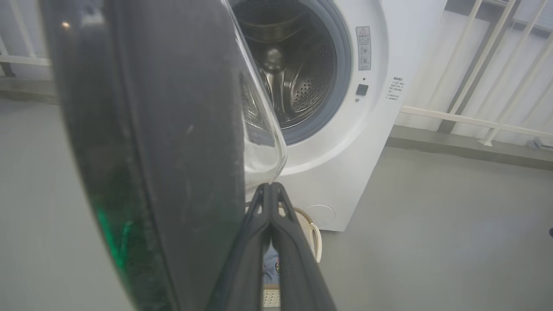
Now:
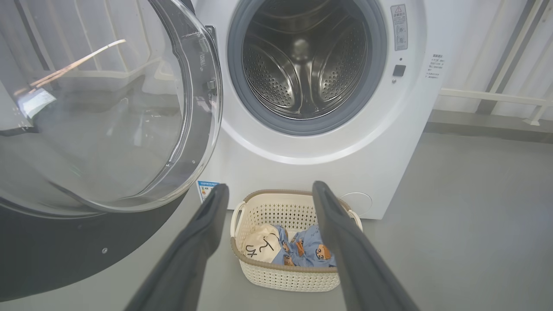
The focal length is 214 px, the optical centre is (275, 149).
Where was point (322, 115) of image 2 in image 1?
[288, 128]
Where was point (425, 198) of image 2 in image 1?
[386, 212]
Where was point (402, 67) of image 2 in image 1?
[365, 87]
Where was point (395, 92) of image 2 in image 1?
[358, 110]
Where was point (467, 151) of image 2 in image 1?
[427, 167]
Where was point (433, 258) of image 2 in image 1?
[390, 271]
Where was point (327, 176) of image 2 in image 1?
[291, 188]
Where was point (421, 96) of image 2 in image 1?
[382, 115]
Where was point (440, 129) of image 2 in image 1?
[405, 145]
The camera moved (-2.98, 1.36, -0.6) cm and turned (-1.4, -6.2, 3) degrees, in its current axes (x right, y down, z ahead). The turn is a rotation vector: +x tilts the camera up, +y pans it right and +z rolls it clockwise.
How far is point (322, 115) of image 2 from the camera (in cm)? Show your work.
Same point in image 1: (288, 128)
Lens distortion: small
With the camera's turn undone = (288, 128) rotated by (1.4, 6.2, -3) degrees = (310, 121)
Parallax in x = 310 - 322 = -12 px
Pixels from centre = 310 - 275 = 35 px
Depth = (focal length * move right - pixels from centre * move ahead) / parallax = (214 * (-2.98) - 35 * (-0.6)) / (-12) = (-637.72 - (-21)) / (-12) = -616.72 / (-12) = 51.4 cm
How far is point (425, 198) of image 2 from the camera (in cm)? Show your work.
Same point in image 1: (386, 212)
Lens distortion: small
With the camera's turn undone = (386, 212) rotated by (1.4, 6.2, -3) degrees = (420, 203)
Parallax in x = 420 - 425 = -5 px, too small to triangulate
Estimated depth ~ 76.1 cm
